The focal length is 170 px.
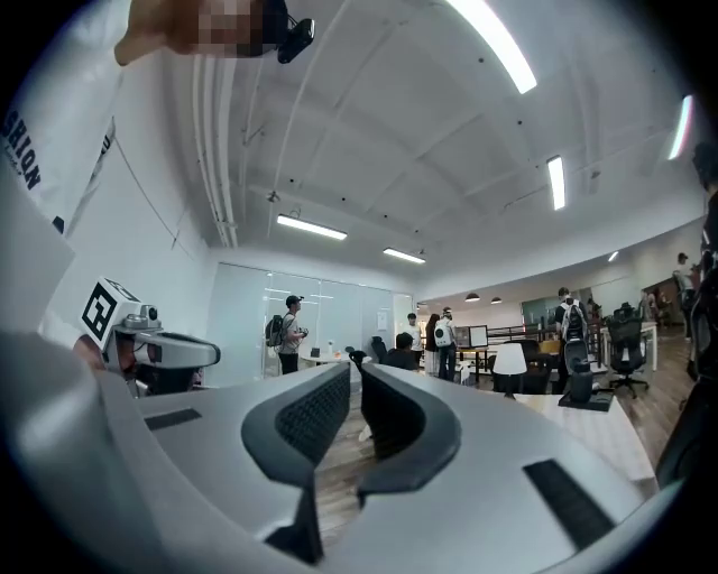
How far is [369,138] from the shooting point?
2018 millimetres

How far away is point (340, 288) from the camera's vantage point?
4141 millimetres

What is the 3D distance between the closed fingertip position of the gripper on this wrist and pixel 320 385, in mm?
36

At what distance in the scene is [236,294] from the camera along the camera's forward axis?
2949 millimetres

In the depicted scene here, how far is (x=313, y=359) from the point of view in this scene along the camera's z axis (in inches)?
107.30

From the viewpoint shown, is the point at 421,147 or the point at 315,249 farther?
the point at 315,249

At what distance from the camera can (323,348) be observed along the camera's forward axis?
3.557 meters

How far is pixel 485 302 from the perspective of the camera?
4.757 metres

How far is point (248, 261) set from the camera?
3.191 m

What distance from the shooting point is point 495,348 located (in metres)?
3.619

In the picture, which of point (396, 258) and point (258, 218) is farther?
point (396, 258)

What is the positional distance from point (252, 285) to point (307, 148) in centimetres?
272.1

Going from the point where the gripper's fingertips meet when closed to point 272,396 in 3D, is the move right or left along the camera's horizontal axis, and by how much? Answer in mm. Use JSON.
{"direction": "left", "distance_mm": 24}

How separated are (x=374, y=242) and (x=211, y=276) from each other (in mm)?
3941

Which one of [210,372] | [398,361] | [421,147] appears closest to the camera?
[398,361]

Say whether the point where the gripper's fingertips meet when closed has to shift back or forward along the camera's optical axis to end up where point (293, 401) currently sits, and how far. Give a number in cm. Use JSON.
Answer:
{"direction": "back", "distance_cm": 5.3}

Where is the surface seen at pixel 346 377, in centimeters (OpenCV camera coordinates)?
(-0.7, 5.7, 9.4)

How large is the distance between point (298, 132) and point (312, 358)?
360.0 centimetres

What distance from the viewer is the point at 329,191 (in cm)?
305.2

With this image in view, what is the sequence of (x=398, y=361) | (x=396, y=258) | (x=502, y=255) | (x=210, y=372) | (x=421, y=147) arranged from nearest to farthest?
1. (x=398, y=361)
2. (x=421, y=147)
3. (x=210, y=372)
4. (x=502, y=255)
5. (x=396, y=258)

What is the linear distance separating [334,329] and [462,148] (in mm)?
4218

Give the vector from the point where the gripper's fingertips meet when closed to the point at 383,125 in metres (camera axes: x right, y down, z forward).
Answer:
(0.355, -2.178, 1.693)

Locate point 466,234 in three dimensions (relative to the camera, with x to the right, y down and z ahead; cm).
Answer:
(288.2, -124.4, 397.2)

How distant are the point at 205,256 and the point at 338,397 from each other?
3919 millimetres

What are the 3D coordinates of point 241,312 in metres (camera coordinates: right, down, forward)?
(-2.267, 0.600, 2.931)

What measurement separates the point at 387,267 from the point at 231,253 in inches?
159.12

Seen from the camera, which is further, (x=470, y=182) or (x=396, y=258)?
(x=396, y=258)
